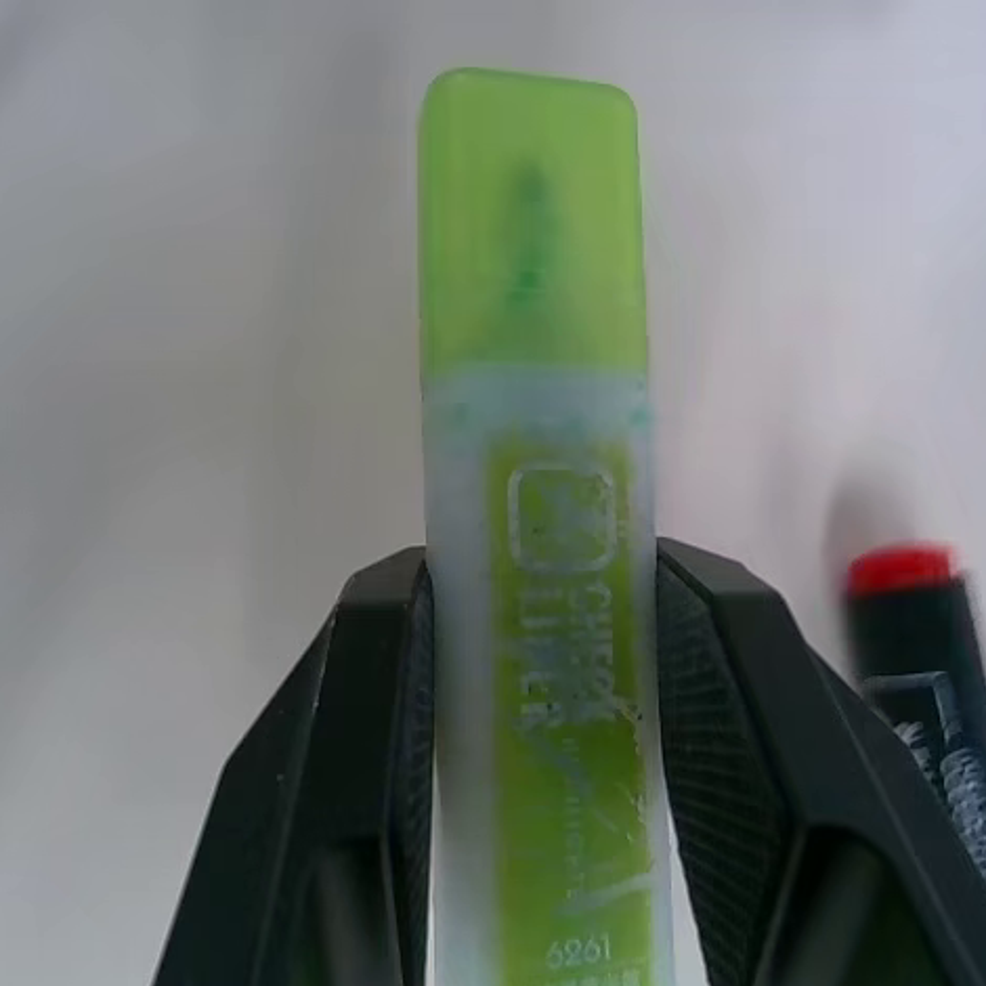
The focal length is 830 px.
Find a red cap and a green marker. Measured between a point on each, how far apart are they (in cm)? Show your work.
Red cap: at (911, 565), depth ≈ 14.2 cm
Green marker: at (538, 420), depth ≈ 8.5 cm
Gap across the image ≈ 7.0 cm
Depth gap = 14.2 - 8.5 = 5.7 cm
Distance = √(gap across the image² + depth gap²) = √(7.0² + 5.7²) = 9.0 cm
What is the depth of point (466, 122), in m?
0.086
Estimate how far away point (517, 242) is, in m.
0.086
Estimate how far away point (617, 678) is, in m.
0.085
